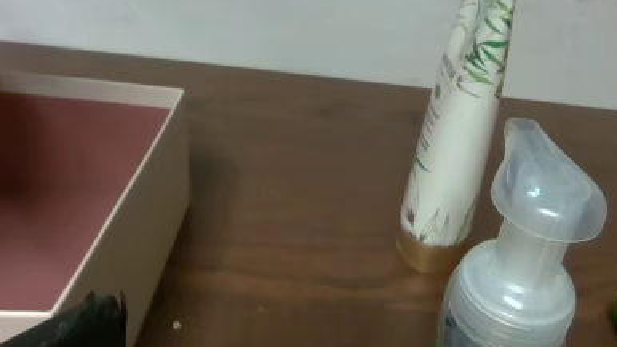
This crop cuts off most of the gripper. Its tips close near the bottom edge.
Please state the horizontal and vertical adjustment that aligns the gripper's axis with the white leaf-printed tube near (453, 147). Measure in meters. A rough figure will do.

right by 0.04, down by 0.05

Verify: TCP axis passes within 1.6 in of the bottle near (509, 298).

no

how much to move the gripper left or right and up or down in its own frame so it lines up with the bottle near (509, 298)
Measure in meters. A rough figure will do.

right by 0.04, down by 0.04

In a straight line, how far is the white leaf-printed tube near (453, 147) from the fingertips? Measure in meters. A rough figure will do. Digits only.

0.22

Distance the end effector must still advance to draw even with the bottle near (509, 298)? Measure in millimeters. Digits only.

60

